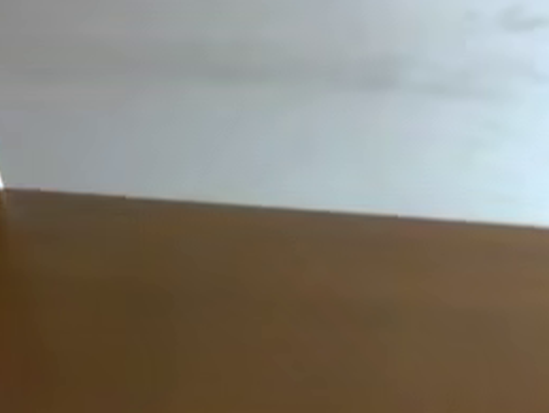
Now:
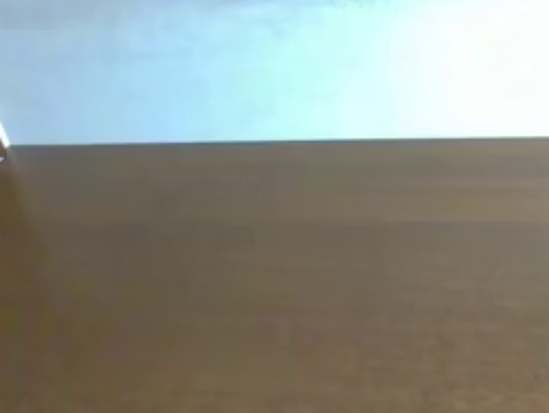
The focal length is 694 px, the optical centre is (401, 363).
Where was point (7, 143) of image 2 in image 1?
[1, 185]
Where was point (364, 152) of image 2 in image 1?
[350, 227]
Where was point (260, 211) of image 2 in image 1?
[247, 278]
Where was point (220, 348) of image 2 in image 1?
out of view
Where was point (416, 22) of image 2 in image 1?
[408, 114]
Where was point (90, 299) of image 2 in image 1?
[76, 353]
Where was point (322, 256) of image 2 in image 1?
[305, 329]
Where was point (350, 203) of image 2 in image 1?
[334, 277]
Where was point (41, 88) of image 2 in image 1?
[41, 136]
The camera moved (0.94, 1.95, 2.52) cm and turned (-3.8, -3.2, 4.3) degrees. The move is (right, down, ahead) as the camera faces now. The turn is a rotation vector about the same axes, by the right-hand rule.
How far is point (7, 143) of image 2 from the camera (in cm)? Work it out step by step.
In image 1: (1, 185)
Lens distortion: small
With the camera's turn undone = (1, 185) rotated by (3.8, 3.2, -4.3) degrees = (31, 170)
Shift in y = 170 - 143 = 27 px
Pixels from centre = 170 - 363 = -193 px
Depth = (focal length * move down - pixels from centre * move ahead) / shift = (694 * 1.95 - (-193) * 2.52) / 27 = (1353.3 - (-486.36)) / 27 = 1839.66 / 27 = 68.1 cm
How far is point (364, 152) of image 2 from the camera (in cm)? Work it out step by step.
In image 1: (350, 227)
Lens distortion: small
With the camera's turn undone = (350, 227) rotated by (3.8, 3.2, -4.3) degrees = (376, 182)
Shift in y = 182 - 152 = 30 px
Pixels from centre = 182 - 363 = -181 px
Depth = (focal length * move down - pixels from centre * move ahead) / shift = (694 * 1.95 - (-181) * 2.52) / 30 = (1353.3 - (-456.12)) / 30 = 1809.42 / 30 = 60.3 cm
